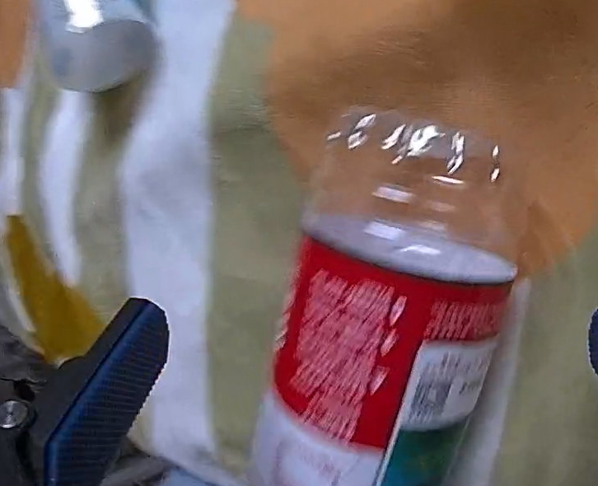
Please tell me the depth of point (x=481, y=398) as seen from the camera. In cm, please.
Answer:
15.4 centimeters
Please tell me the depth of point (x=195, y=366) as seen from the camera. In cm, please.
Answer:
25.2 centimeters
Please tell me the depth of point (x=480, y=485) as seen from the camera. In cm, please.
Answer:
15.9 centimeters
Please tell me the depth of point (x=153, y=157) as seen from the camera. In cm, please.
Answer:
24.9 centimeters
Please tell me the depth of point (x=77, y=295) as seen from the camera. In cm, please.
Answer:
33.6 centimeters
Please tell me the depth of point (x=305, y=284) as seen from the camera. In cm, please.
Answer:
13.4 centimeters
Report the depth value at point (x=104, y=112). In cm, please.
Answer:
28.1 centimeters
